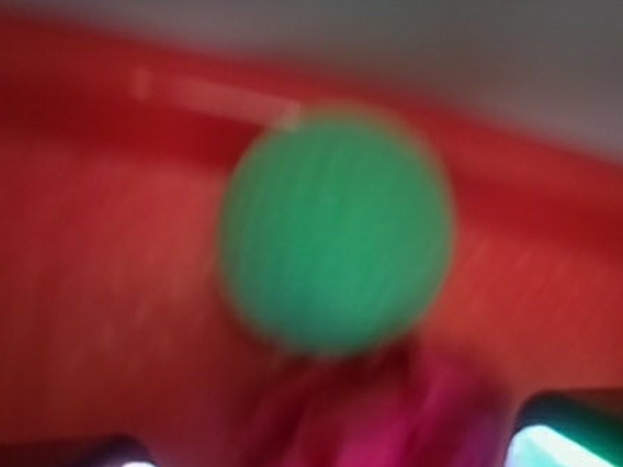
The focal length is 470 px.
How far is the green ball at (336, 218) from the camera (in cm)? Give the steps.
Real span ≈ 3.8 cm
Opposite edges: (336, 114), (336, 353)
Span in pixels = 353 - 114 = 239 px
Depth = focal length · real span / span in pixels = 470 · 3.8 / 239 = 7.5 cm
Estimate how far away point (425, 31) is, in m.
0.114
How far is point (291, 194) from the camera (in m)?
0.068
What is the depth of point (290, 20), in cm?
10.5
